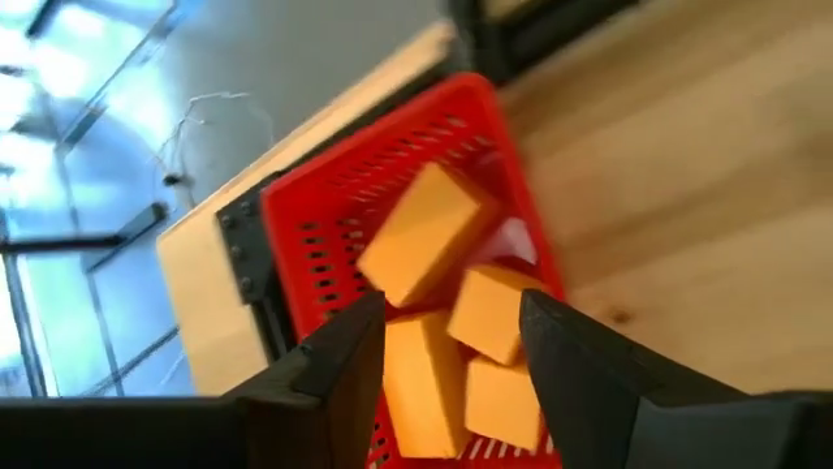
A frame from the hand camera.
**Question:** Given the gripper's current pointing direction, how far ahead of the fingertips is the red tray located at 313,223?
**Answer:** 10.0 cm

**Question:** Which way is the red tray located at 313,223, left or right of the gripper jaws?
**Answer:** left

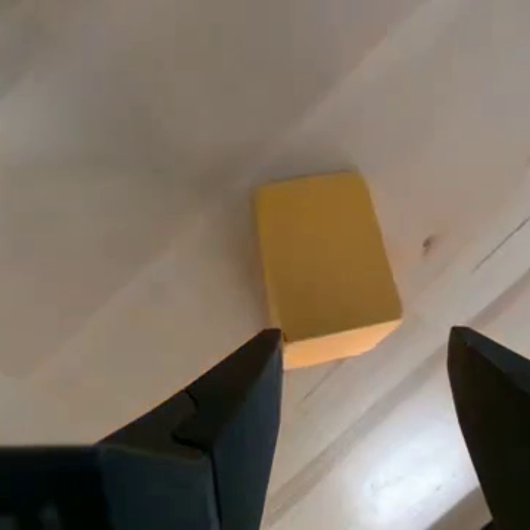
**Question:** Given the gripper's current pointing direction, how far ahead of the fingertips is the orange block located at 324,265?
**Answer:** 1.6 cm

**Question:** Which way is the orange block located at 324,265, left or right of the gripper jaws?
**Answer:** left

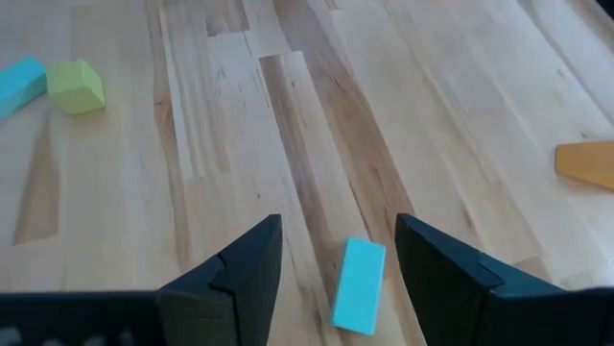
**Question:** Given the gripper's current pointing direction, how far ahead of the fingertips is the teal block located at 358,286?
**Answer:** 7.7 cm

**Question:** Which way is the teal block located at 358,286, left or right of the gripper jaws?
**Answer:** right

